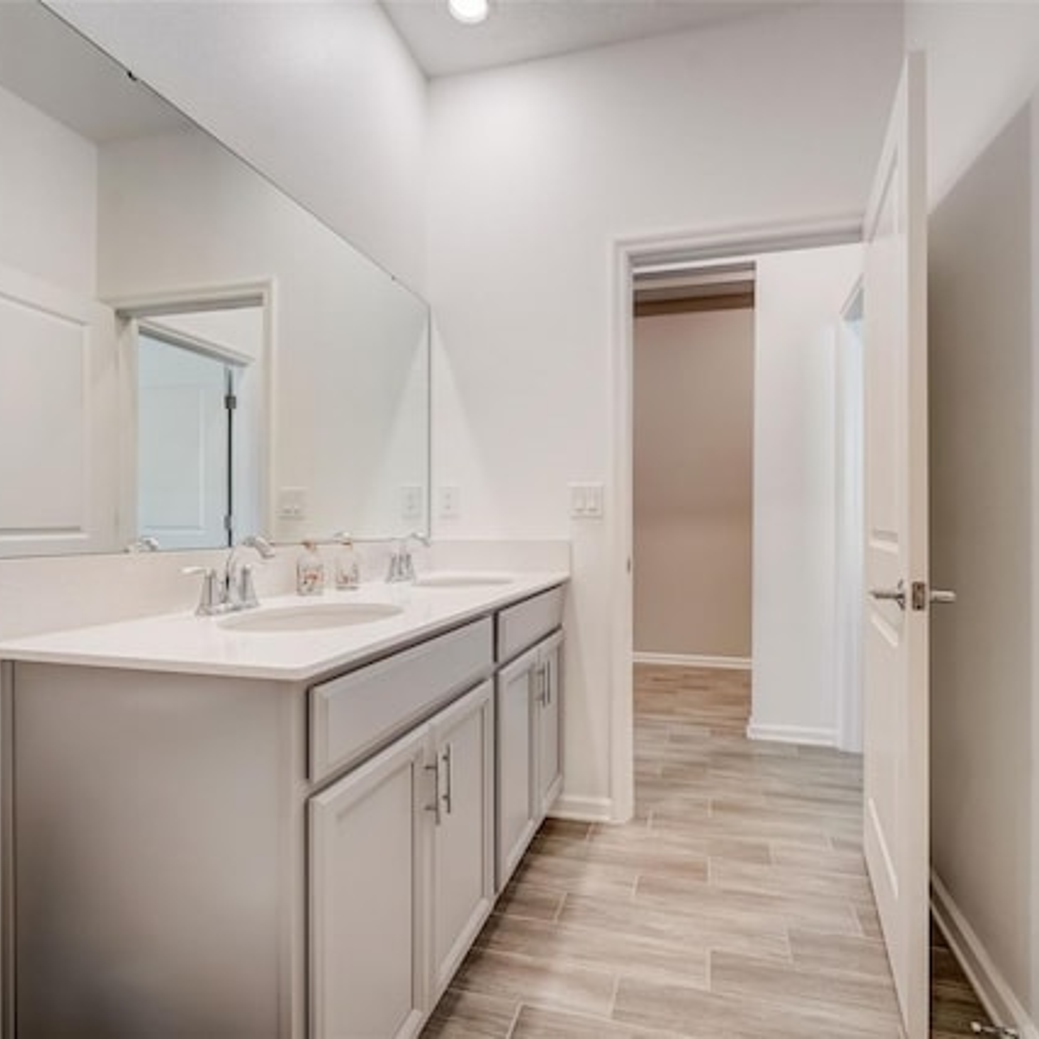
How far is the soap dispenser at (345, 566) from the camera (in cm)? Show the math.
Opposite edges: (346, 535), (346, 590)
True span ≈ 15.9 cm
Apparent span = 590 − 535 = 55 px
Focal length ≈ 650 px
Depth = focal length × true span ÷ apparent span = 650 × 15.9 ÷ 55 = 187.9 cm
